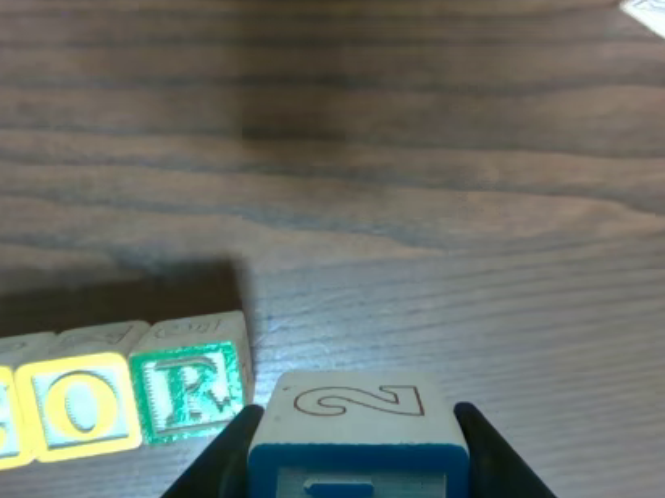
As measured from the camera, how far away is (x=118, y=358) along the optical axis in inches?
5.81

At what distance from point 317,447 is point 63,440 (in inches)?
4.32

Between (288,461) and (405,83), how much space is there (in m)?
0.133

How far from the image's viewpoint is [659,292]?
7.55 inches

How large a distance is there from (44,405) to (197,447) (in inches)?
2.22

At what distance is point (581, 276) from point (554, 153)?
4.6 centimetres

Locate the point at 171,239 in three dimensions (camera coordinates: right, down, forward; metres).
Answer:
(-0.052, -0.003, 0.173)

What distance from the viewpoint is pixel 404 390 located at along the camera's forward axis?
9.2 cm

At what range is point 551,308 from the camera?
7.43 inches

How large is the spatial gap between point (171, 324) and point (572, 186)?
144 millimetres

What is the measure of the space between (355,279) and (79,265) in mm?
90

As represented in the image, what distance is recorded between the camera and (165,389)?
15.0 centimetres

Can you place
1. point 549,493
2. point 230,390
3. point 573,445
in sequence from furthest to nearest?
point 573,445, point 230,390, point 549,493

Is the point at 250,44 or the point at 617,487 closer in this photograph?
the point at 250,44

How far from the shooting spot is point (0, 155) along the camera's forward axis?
0.165m

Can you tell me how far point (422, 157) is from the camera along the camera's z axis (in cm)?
17.6

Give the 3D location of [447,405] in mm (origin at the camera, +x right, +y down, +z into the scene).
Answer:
(19, 26, 87)

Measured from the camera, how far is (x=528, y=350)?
0.190 metres

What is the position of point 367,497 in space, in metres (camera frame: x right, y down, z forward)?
(0.005, 0.035, 0.074)

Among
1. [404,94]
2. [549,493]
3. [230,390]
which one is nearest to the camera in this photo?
[549,493]

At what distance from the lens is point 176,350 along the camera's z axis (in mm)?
149

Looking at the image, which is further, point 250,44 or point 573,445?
point 573,445

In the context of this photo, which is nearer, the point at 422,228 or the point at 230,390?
the point at 230,390
